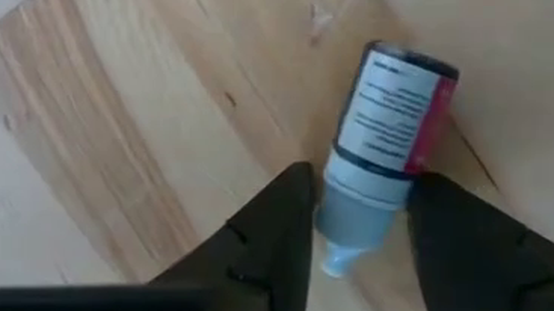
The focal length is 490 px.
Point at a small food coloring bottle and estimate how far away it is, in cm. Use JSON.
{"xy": [388, 133], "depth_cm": 8.9}
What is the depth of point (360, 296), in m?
0.113
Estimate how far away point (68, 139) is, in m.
0.111
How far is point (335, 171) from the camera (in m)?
0.094
